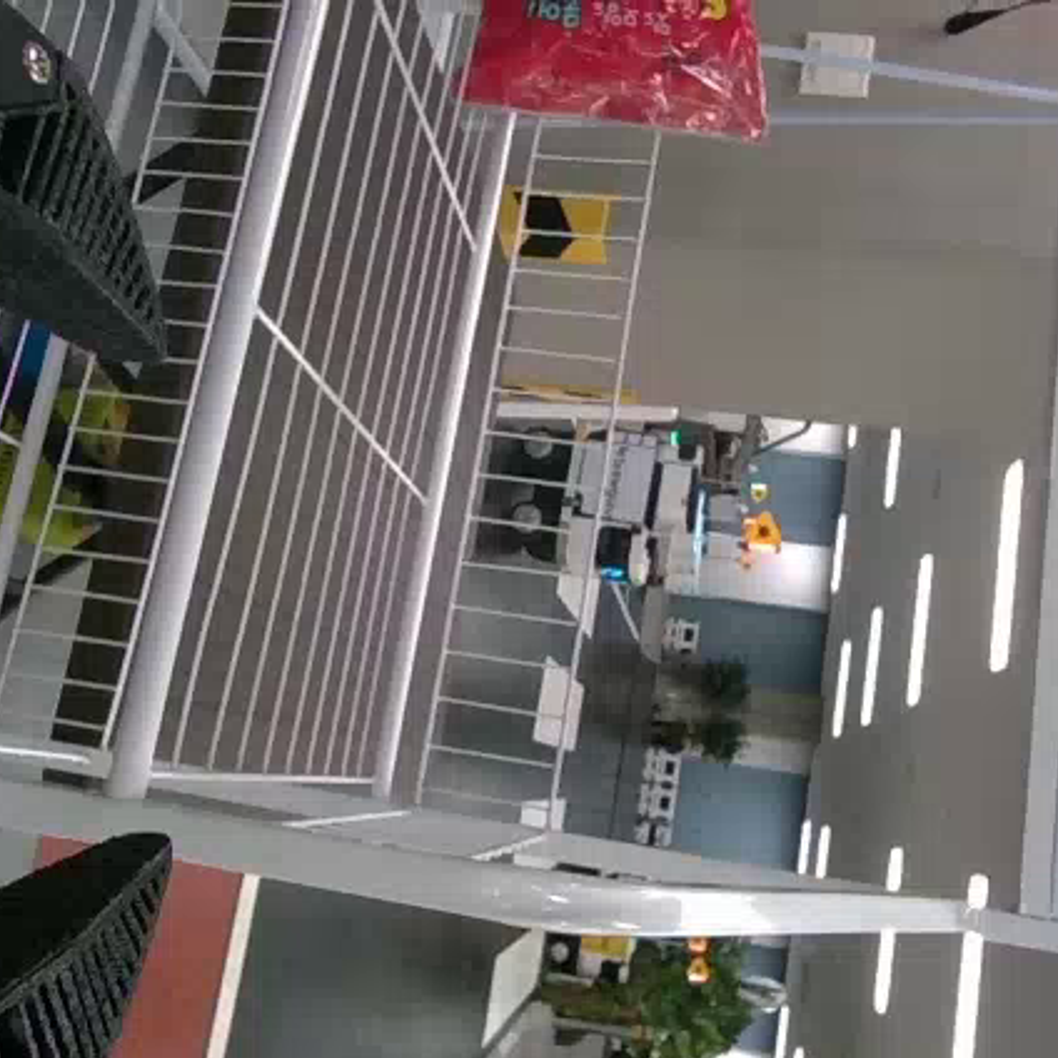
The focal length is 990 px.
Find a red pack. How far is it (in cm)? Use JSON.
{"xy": [672, 63], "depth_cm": 51.4}
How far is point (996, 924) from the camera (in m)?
0.49
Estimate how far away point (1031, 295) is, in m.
1.70
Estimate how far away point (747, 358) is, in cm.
212.6
